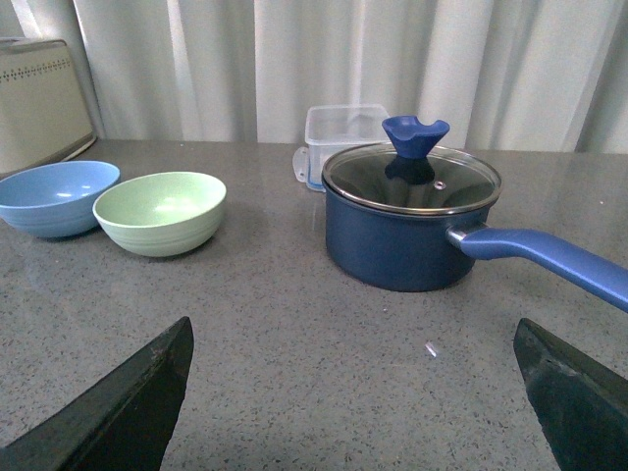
fingers to the pot handle at (x=587, y=270) how far
Answer in m. Digits only. Answer: 0.210
Is the gripper more to the left than the green bowl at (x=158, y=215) is? Write 1 for yes and 0 for no. Answer: 0
how far till the fingertips are even with the green bowl
Answer in m. Digits only. Answer: 0.348
